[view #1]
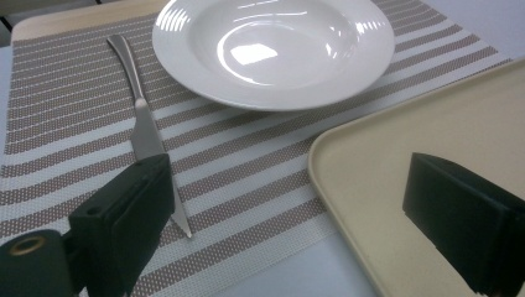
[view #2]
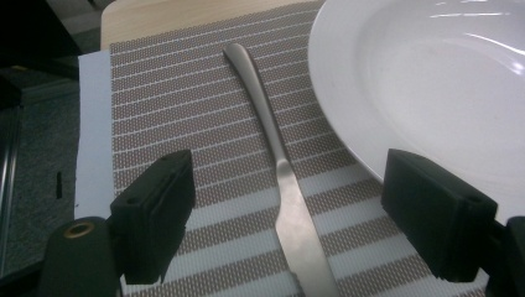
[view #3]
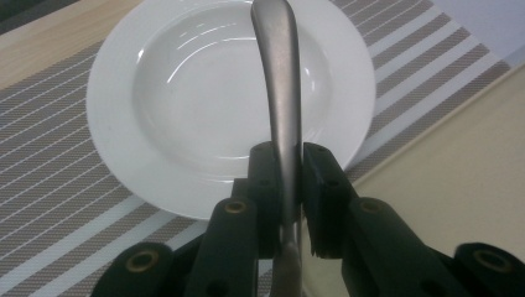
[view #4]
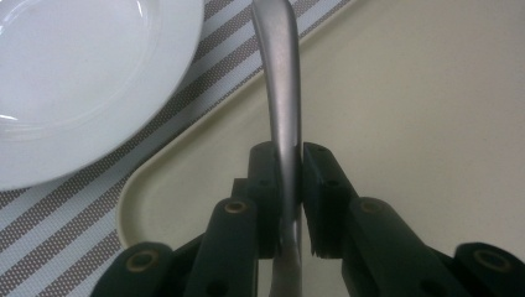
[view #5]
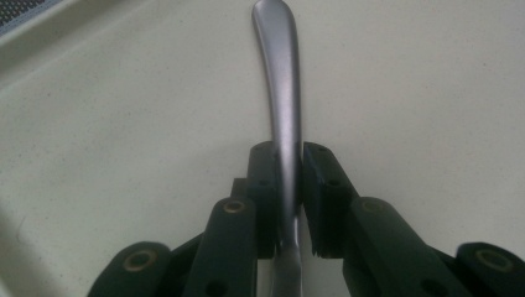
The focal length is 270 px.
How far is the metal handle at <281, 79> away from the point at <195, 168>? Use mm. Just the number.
51
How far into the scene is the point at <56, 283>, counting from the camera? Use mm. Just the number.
101
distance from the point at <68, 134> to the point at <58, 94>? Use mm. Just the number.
18
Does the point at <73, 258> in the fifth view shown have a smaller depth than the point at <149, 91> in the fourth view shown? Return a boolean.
true
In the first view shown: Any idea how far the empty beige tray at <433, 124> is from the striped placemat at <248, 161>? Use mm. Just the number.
155
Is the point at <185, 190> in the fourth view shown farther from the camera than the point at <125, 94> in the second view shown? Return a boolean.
false
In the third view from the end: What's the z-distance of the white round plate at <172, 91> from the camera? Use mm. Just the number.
223
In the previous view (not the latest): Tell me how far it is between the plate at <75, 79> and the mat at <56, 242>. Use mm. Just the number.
104
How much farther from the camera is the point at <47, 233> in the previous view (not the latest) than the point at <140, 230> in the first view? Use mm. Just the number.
89
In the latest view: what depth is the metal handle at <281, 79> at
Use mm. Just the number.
102
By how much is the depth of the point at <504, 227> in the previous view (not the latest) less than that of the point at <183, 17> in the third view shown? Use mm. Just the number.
59
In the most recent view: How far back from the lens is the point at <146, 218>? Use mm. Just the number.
109
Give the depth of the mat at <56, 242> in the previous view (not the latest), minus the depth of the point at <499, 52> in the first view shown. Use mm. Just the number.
-118
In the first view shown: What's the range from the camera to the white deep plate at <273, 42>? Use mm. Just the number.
269
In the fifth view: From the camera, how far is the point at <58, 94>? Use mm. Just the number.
111
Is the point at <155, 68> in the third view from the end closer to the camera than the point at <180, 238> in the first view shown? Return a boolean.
false
